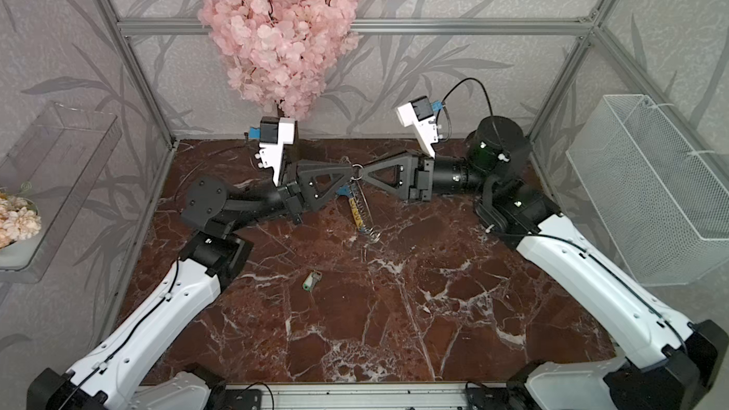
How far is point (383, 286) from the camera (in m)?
0.92
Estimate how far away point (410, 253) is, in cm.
97.1
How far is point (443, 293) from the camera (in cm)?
90.7
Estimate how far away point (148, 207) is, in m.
1.12
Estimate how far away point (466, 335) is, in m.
0.84
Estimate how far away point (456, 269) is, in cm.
94.4
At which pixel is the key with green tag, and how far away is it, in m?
(313, 277), 0.928 m
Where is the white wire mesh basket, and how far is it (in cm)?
(650, 217), 79.1 cm
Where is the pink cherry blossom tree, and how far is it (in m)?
(279, 15), 0.763 m
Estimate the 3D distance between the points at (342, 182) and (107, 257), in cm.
73.5
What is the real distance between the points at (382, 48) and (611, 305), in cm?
79.8
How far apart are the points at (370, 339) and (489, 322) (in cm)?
27.3
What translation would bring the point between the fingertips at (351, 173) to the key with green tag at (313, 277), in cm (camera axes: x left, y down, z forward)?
7.6, 25.6, 37.2
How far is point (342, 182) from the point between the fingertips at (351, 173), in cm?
1.8
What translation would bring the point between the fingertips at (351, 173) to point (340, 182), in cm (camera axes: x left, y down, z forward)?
1.6, 1.3, -0.1
